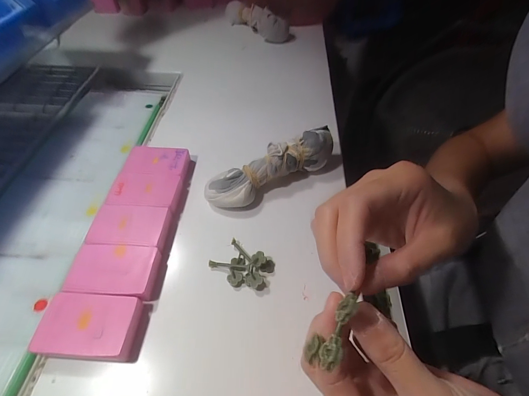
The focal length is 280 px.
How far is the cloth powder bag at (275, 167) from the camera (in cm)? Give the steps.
Edge pixels: (207, 200), (331, 137)
True span ≈ 15.7 cm
Apparent span = sqrt((331 - 207)^2 + (200 - 137)^2) = 139 px
Depth = focal length * true span / apparent span = 280 * 15.7 / 139 = 31.6 cm
